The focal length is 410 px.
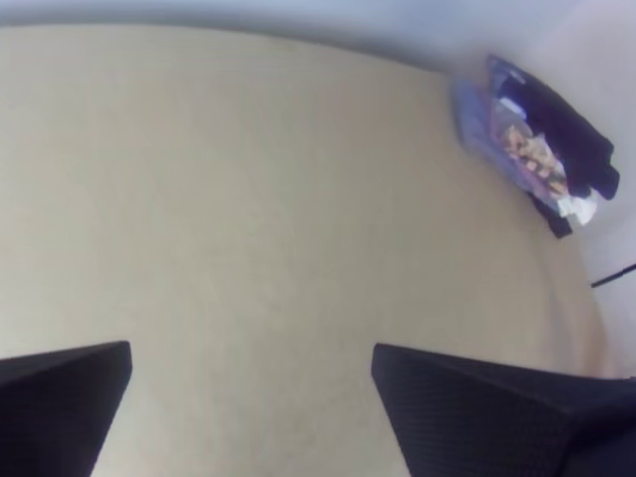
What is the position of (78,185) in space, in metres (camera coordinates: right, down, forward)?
(-0.205, -0.047, 0.311)

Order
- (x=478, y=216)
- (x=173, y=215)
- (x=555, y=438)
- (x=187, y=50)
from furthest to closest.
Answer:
1. (x=478, y=216)
2. (x=187, y=50)
3. (x=173, y=215)
4. (x=555, y=438)

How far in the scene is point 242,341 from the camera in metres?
0.33

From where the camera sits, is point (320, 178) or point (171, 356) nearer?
point (171, 356)

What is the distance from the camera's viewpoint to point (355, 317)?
399mm

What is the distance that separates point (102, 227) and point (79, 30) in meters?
0.27

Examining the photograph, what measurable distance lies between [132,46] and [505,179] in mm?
629

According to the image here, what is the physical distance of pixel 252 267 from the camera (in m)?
0.36

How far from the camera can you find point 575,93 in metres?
1.06

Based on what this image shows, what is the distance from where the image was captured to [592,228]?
1.21 metres

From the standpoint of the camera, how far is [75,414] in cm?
7.0

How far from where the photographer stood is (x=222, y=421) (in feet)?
0.97

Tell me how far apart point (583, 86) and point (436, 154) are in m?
0.86

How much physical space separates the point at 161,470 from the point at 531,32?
4.168ft

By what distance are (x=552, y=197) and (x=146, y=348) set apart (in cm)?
71.6

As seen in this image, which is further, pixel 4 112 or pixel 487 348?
pixel 487 348

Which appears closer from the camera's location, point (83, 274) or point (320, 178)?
point (83, 274)

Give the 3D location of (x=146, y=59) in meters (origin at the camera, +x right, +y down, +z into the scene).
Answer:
(-0.187, -0.207, 0.407)

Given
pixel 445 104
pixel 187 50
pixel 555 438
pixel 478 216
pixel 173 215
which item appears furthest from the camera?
pixel 445 104

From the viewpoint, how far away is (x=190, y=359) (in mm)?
303

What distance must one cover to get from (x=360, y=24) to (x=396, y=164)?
440 mm

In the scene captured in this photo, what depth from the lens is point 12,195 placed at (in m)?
0.28

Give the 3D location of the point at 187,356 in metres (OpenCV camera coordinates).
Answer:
(-0.101, 0.093, 0.302)
